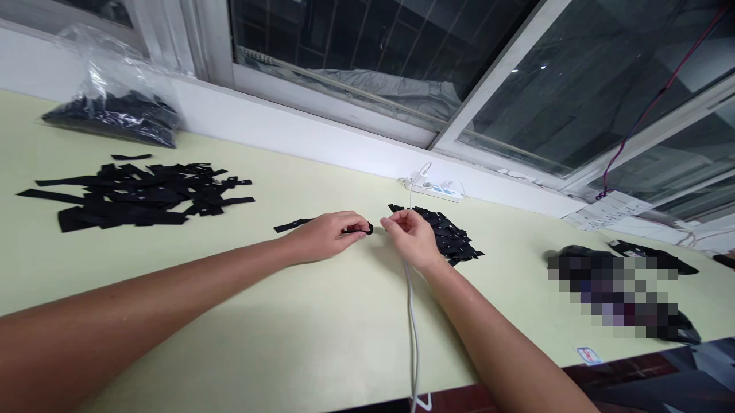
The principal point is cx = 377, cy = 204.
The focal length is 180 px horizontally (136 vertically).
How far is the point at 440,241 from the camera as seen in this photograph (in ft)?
1.337

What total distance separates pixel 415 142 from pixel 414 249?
568mm

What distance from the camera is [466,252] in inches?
16.34

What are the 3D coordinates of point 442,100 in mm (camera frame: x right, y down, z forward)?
(253, -538, 718)

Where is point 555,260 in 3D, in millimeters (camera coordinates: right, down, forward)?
(470, 196, 487)

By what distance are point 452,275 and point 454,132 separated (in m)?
0.601

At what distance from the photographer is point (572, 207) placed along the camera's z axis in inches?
38.17

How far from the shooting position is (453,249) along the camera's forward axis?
405 mm

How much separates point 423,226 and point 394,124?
0.520m

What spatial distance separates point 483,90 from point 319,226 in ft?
2.123

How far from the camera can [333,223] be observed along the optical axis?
0.260 metres

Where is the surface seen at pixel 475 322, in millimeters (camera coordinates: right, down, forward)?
(118, 188, 221)

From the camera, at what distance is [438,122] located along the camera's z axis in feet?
2.442

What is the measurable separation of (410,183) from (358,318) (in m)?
0.496

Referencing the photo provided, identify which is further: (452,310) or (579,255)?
(579,255)

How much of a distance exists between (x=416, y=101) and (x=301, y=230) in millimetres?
821

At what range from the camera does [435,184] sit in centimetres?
70.5

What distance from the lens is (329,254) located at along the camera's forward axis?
0.259 m

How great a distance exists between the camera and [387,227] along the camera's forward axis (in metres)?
0.293
